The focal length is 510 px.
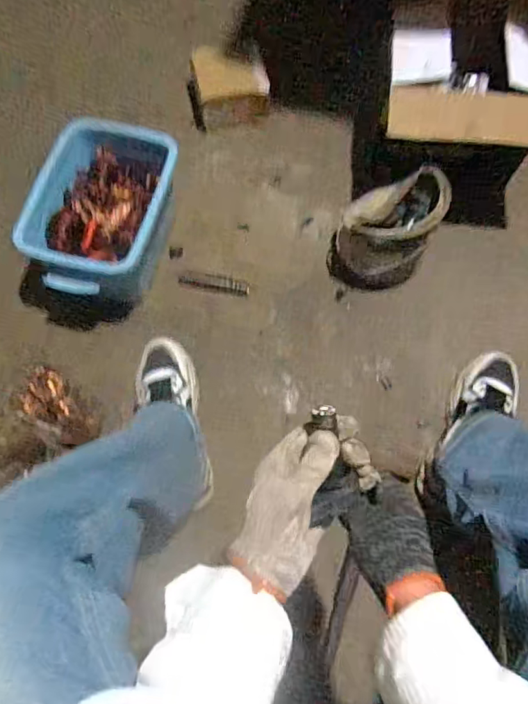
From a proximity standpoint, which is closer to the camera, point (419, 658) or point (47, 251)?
point (419, 658)

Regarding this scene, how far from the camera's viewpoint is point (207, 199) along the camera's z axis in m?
0.98

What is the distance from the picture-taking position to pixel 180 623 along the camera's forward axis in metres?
0.38

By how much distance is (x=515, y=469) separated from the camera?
608 mm

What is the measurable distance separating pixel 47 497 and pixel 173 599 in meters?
0.14

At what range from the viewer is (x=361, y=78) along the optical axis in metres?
0.94

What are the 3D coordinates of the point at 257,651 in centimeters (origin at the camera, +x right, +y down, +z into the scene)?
(-0.4, 21.3, 36.4)

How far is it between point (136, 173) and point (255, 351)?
14.62 inches

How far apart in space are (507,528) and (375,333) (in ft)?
1.50

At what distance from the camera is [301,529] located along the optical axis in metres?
0.39

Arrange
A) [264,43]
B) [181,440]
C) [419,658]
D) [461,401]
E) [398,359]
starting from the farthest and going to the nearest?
[264,43], [398,359], [461,401], [181,440], [419,658]

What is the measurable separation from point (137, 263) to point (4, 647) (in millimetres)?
557

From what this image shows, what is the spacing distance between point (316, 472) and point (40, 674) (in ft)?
0.76

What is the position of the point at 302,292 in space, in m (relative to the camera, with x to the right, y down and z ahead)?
(0.069, -0.105, 0.903)

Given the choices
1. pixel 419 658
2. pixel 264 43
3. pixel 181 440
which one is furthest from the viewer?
pixel 264 43

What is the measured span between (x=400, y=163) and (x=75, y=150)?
536 mm

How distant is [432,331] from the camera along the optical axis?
883 millimetres

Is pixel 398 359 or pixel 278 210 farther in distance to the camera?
pixel 278 210

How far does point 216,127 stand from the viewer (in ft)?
3.29

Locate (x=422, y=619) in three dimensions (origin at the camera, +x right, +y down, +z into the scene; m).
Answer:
(0.114, 0.192, 0.367)

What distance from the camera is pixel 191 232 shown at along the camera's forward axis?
3.124 ft

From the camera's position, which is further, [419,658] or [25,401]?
[25,401]

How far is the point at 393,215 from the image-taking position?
0.85m
